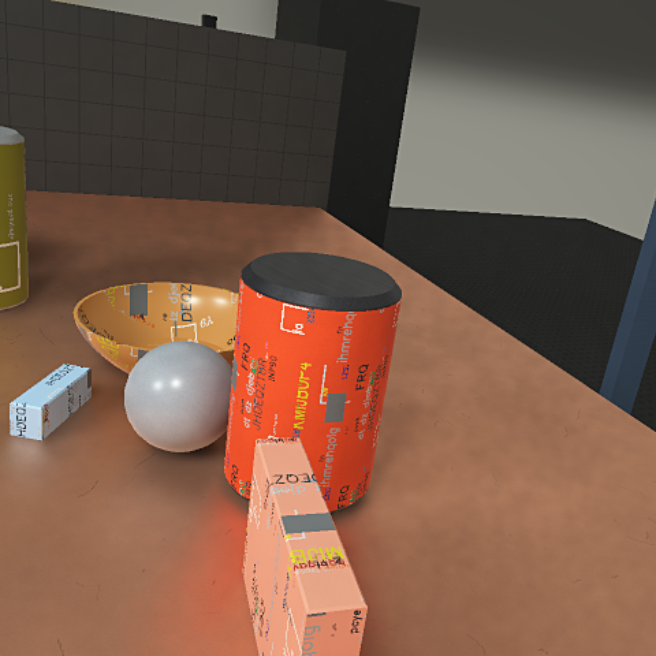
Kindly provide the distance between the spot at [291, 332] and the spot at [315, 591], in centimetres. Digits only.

12

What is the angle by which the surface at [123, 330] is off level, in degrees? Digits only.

45

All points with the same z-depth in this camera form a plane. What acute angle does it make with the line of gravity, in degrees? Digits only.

21

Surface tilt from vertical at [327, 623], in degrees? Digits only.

0

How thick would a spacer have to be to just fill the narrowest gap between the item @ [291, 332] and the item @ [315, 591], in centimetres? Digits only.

3

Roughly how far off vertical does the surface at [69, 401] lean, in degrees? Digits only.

0

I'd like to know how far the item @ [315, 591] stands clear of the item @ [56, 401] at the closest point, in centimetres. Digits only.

14

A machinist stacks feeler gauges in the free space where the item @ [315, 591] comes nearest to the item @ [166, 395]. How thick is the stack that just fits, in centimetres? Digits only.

8

